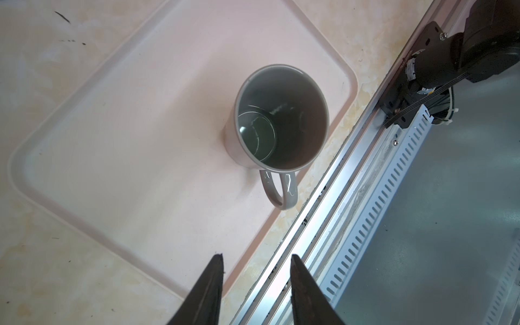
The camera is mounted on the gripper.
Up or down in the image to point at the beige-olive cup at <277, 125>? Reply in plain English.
The gripper should go up.
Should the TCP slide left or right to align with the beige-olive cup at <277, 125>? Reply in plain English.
The answer is right.
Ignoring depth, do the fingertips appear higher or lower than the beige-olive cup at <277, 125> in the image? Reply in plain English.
In the image, the fingertips appear lower than the beige-olive cup at <277, 125>.
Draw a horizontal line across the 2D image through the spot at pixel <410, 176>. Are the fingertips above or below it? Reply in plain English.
The fingertips appear below the spot at pixel <410, 176> in the 2D image.
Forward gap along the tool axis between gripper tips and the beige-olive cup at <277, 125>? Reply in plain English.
About 17.9cm along the axis.
